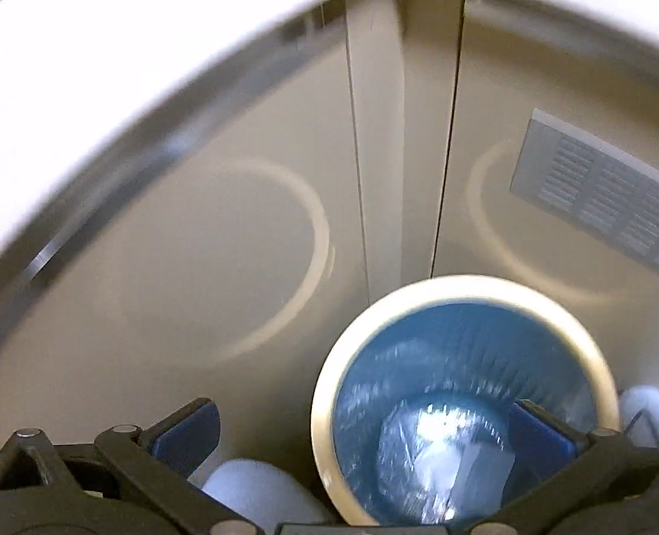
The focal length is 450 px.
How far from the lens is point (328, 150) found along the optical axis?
31.1cm

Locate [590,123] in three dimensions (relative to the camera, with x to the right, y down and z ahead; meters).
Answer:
(0.181, -0.106, 0.265)

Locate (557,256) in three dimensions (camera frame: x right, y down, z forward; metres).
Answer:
(0.214, -0.013, 0.383)

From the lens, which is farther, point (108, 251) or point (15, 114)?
point (108, 251)

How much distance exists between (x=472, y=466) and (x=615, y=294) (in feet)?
1.009

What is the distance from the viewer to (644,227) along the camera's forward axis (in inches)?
11.36

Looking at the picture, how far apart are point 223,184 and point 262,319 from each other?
0.134 metres

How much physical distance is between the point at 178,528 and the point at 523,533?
0.182ft

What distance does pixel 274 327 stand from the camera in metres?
0.363

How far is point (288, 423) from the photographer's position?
0.481 meters

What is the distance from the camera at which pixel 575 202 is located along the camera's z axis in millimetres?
324

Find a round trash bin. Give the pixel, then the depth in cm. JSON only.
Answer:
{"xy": [461, 398], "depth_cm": 56.9}

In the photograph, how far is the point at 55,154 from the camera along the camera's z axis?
13.7cm

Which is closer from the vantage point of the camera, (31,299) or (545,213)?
(31,299)

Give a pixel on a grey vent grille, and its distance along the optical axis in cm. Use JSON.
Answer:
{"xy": [643, 207], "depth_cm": 27.8}

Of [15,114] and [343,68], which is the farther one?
[343,68]

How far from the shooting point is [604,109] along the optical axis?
0.819 feet

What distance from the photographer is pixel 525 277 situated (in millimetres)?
436

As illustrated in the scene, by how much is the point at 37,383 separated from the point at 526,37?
1.152 ft
